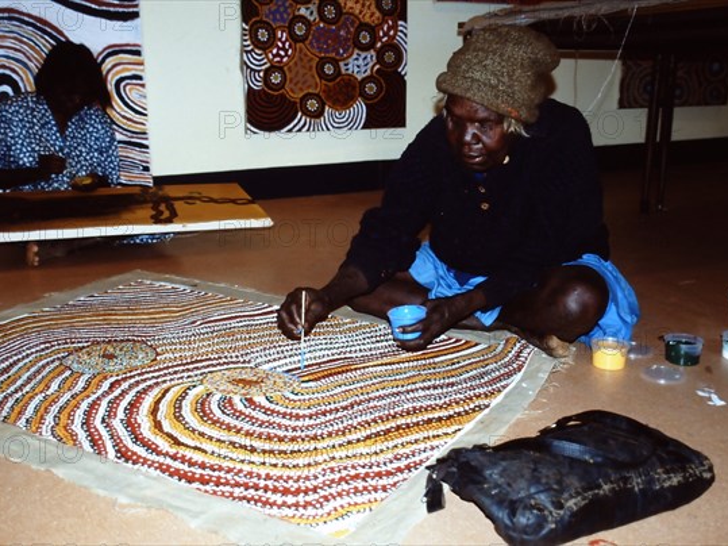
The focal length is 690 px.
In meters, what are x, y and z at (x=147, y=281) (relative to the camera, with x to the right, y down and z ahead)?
(-0.77, 0.03, 2.46)

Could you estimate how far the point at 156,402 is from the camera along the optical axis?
1.51 metres

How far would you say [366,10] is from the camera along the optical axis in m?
4.17

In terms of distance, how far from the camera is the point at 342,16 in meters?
4.11

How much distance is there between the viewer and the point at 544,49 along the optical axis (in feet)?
4.87

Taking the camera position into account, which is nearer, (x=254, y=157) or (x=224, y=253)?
(x=224, y=253)

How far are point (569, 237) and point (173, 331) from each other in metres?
1.11

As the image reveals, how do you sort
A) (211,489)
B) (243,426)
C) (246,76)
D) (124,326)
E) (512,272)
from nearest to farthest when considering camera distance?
(211,489)
(243,426)
(512,272)
(124,326)
(246,76)

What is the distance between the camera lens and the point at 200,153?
3981mm

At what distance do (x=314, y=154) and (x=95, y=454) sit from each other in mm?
3205

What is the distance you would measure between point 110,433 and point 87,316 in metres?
0.80

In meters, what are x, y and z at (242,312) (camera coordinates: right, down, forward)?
(-0.38, 0.12, 2.14)

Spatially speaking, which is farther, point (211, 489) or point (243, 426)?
point (243, 426)

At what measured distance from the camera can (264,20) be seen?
389 cm

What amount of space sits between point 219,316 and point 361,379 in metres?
0.62

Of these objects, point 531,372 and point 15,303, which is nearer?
point 531,372

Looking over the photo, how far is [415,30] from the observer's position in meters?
4.41

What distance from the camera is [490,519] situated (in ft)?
3.51

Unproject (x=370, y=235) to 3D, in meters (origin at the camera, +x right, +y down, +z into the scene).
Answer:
(0.02, -0.10, 1.81)

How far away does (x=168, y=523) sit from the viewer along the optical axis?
111 centimetres

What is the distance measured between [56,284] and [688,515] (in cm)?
208

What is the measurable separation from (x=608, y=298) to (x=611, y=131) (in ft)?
13.0

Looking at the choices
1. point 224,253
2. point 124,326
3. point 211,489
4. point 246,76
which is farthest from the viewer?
point 246,76
